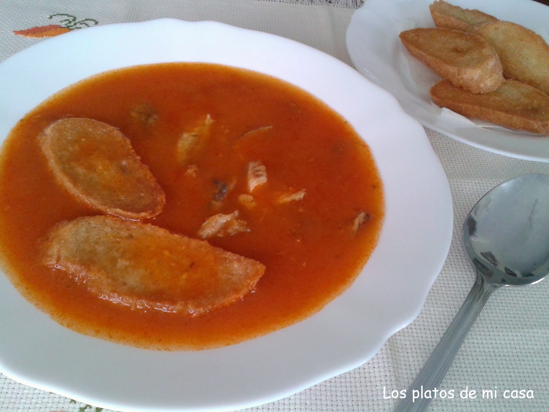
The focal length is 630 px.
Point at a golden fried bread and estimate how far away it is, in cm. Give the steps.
Location: (149, 265)
Opposite edges: (43, 243), (252, 288)
Apparent span = sqrt((252 - 43)^2 + (288 - 243)^2) = 214 px
Actual span ≈ 9.9 cm
Depth = focal length * actual span / apparent span = 630 * 9.9 / 214 = 29.1 cm
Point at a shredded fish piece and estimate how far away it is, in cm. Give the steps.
Location: (223, 226)
Opposite edges: (198, 230), (246, 222)
Apparent span = sqrt((246 - 198)^2 + (230 - 222)^2) = 49 px
Actual span ≈ 2.4 cm
Depth = focal length * actual span / apparent span = 630 * 2.4 / 49 = 30.9 cm
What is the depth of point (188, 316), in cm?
28.1
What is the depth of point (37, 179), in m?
0.318
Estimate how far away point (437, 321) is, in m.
0.307
